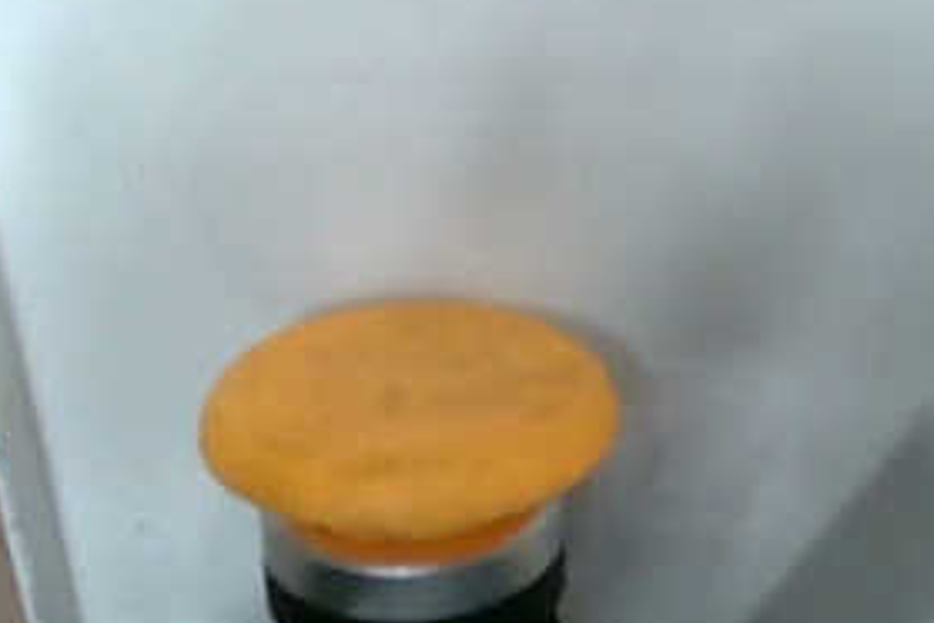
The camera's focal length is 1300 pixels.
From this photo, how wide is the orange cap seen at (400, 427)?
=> Roughly 2.6 centimeters
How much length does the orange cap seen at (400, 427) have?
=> Roughly 3.9 centimeters
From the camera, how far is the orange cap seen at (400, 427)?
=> Roughly 12.2 centimeters
